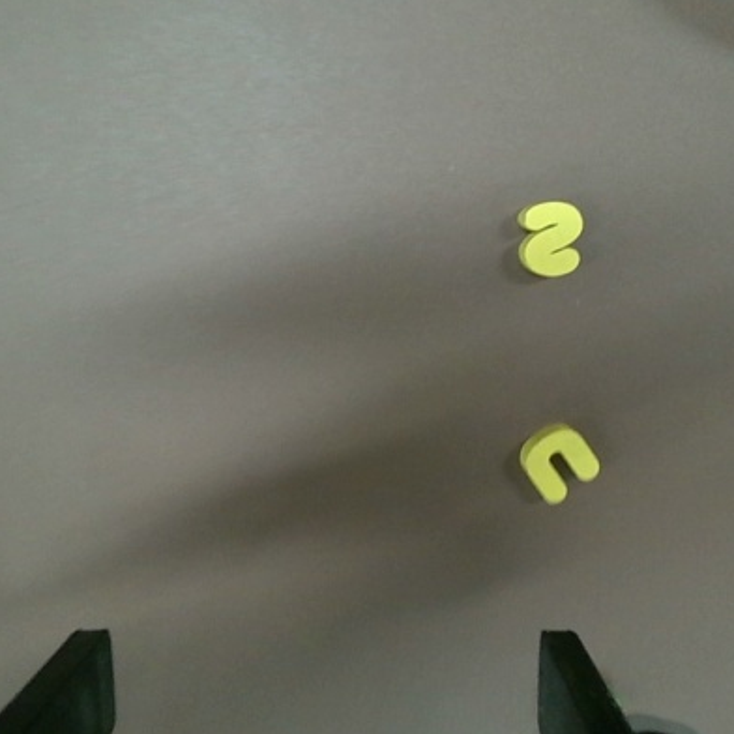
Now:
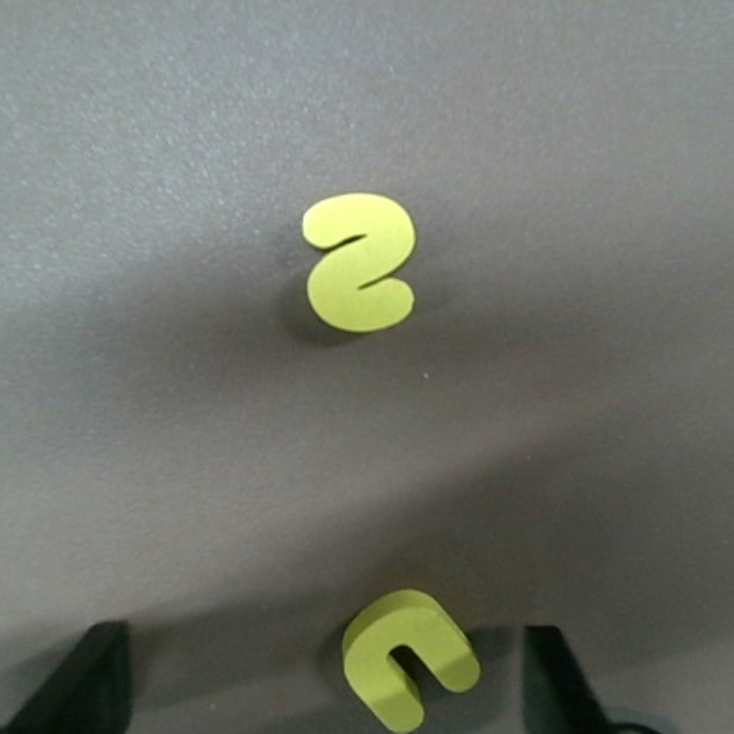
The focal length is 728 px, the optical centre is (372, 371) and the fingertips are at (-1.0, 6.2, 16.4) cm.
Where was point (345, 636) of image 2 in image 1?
[524, 446]
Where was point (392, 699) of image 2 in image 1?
[550, 482]
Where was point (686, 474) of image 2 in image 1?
[717, 364]
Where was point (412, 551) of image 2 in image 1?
[564, 401]
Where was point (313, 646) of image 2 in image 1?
[505, 453]
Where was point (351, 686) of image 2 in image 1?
[528, 474]
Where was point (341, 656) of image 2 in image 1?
[522, 458]
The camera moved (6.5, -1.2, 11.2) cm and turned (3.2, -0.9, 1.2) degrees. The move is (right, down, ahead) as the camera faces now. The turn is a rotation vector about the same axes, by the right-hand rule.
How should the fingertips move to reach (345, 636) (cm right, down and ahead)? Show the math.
Same point in image 1: (524, 446)
Lens distortion: small
Without the rotation = (524, 446) rotated by (-3.2, 0.9, -1.2) degrees = (539, 484)
Disparity in x = 539 − 345 = 194 px
Pixels from centre = 539 − 372 = 167 px
Depth = (focal length × move right − pixels from centre × move ahead) / disparity = (728 × 6.5 − 167 × 11.2) / 194 = (4732 − 1870.4) / 194 = 2861.6 / 194 = 14.8 cm
Right of the camera = (x − centre x) × depth / focal length = (345 − 372) × 14.8 / 728 = -0.5 cm
Down from the camera = (y − centre y) × depth / focal length = (636 − 371) × 14.8 / 728 = 5.4 cm
Offset = (right, down, depth) − fingertips = (-0.5, 5.4, 14.8) − (-1.0, 6.2, 16.4) = (0.5, -0.8, -1.6) cm
Between the fingers? yes
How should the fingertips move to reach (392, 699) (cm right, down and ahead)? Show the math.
Same point in image 1: (550, 482)
Lens distortion: small
Without the rotation = (550, 482) rotated by (-3.2, 0.9, -1.2) degrees = (567, 521)
Disparity in y = 521 − 699 = -178 px
Pixels from centre = 521 − 371 = 150 px
Depth = (focal length × move down − pixels from centre × move ahead) / disparity = (728 × (-1.2) − 150 × 11.2) / (-178) = (-873.6 − 1680) / (-178) = -2553.6 / (-178) = 14.3 cm
Right of the camera = (x − centre x) × depth / focal length = (392 − 372) × 14.3 / 728 = 0.4 cm
Down from the camera = (y − centre y) × depth / focal length = (699 − 371) × 14.3 / 728 = 6.4 cm
Offset = (right, down, depth) − fingertips = (0.4, 6.4, 14.3) − (-1.0, 6.2, 16.4) = (1.4, 0.2, -2.1) cm
Between the fingers? yes
